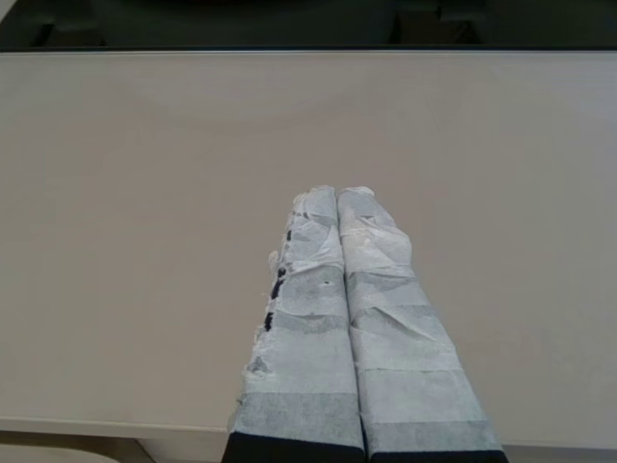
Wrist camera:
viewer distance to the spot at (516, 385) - 9.0 in
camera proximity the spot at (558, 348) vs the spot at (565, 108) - the spot at (558, 348)
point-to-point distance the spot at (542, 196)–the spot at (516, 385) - 4.6 in
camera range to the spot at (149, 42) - 16.0 in
